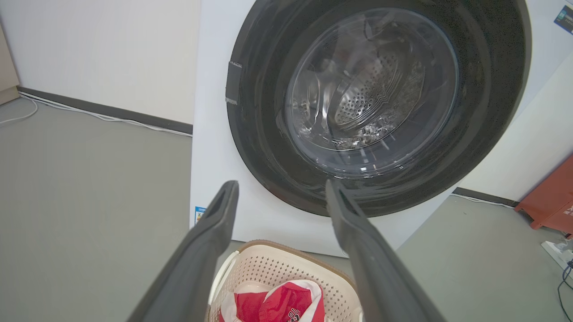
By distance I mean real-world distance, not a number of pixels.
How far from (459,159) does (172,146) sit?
960 mm

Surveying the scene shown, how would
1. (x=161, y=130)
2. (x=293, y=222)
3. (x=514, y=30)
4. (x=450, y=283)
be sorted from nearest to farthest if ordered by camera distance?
(x=514, y=30)
(x=293, y=222)
(x=450, y=283)
(x=161, y=130)

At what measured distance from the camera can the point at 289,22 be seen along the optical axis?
0.302 meters

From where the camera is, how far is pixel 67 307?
40.8 centimetres

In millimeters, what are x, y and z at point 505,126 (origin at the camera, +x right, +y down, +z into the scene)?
(375, -48, 353)

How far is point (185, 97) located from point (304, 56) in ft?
2.538

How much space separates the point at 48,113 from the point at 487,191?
6.741 ft

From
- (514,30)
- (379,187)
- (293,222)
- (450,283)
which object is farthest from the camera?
(450,283)

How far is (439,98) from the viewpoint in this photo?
0.381 metres

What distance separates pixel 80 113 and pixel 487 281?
1757 mm

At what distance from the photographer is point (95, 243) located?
1.724 feet

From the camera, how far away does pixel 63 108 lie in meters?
0.934

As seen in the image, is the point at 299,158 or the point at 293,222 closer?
the point at 299,158

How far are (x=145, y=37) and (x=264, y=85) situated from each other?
755 millimetres

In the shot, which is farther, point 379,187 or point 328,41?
point 379,187

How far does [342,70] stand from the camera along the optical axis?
15.34 inches

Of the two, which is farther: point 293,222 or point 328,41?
point 293,222

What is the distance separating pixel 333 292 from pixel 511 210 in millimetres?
1278

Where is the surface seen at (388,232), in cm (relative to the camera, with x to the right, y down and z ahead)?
(28.1, 21.1, 58.2)

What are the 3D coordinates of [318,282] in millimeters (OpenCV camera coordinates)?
(79, 292, 494)

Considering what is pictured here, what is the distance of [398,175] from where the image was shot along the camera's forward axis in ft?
1.441

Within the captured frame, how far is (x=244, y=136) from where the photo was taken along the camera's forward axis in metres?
0.383

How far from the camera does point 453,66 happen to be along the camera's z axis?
0.342m
